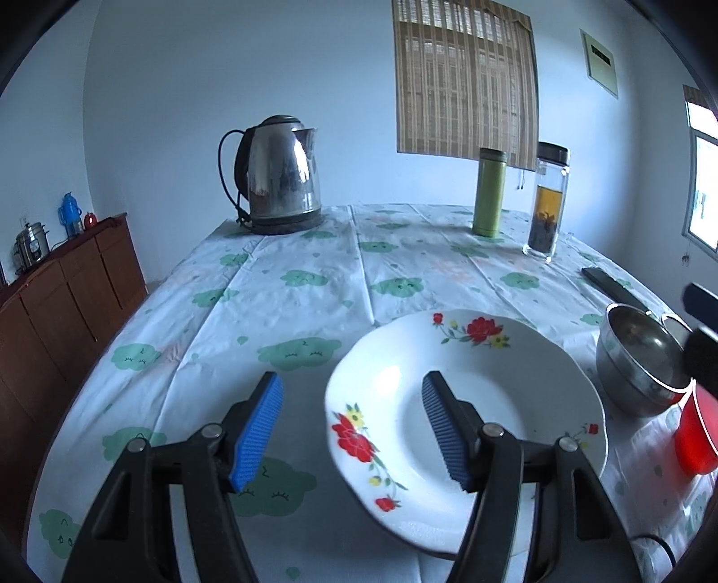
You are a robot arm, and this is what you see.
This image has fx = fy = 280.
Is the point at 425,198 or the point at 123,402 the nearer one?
The point at 123,402
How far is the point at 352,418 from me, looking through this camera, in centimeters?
13.8 cm
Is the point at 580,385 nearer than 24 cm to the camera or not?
Yes
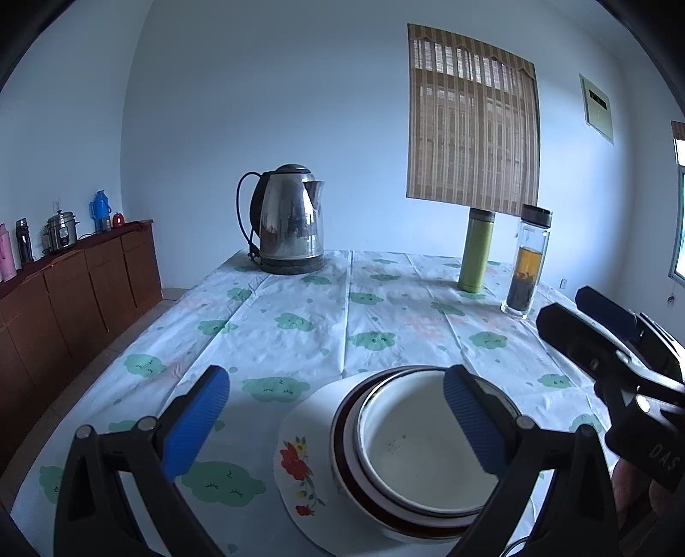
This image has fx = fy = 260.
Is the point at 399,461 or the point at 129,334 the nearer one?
The point at 399,461
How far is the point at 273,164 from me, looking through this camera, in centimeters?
166.3 cm
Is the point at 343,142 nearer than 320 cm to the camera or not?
Yes
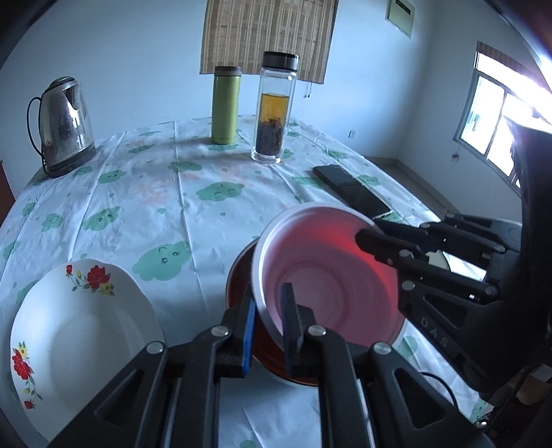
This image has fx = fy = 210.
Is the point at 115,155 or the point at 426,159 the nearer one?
The point at 115,155
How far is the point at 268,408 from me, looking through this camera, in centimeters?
11.4 cm
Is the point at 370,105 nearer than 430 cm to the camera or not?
Yes
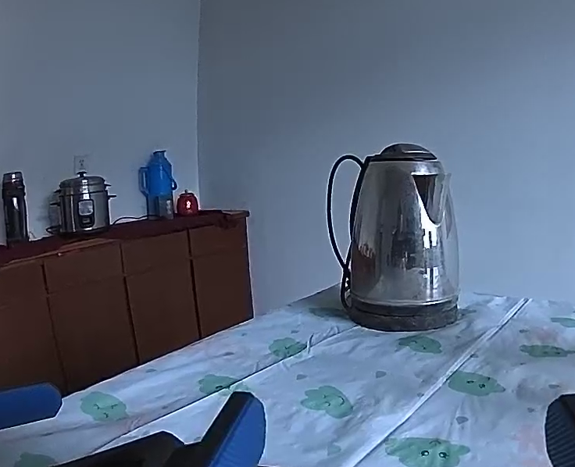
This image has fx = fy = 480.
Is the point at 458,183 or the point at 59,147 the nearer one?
The point at 458,183
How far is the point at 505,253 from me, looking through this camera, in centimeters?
174.4 cm
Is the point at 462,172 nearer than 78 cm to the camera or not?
No
